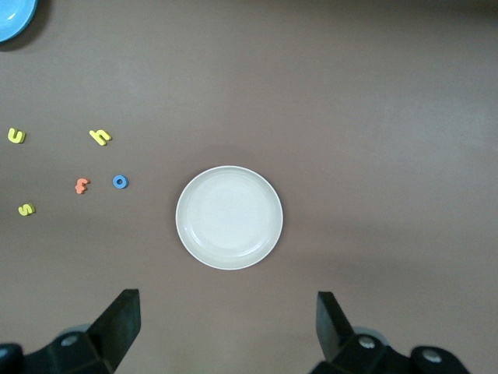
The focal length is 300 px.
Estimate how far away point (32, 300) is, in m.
0.61
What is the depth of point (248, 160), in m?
0.57
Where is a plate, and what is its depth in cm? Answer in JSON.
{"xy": [229, 208], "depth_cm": 57.4}
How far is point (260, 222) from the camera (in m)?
0.58
